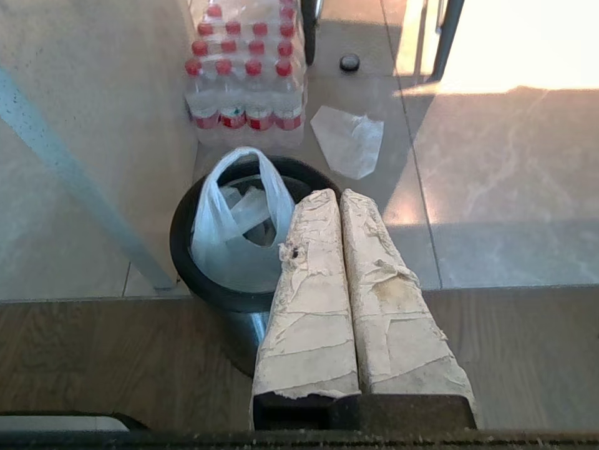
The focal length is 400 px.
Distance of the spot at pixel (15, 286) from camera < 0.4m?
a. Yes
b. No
b
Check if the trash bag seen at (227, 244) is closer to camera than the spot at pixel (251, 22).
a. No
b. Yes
b
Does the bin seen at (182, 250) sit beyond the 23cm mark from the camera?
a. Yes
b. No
a
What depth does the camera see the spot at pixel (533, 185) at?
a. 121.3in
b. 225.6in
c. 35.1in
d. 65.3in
c
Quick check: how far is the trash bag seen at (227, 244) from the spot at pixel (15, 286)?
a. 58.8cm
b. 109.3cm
a
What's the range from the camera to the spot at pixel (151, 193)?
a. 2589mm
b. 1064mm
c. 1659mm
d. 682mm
d
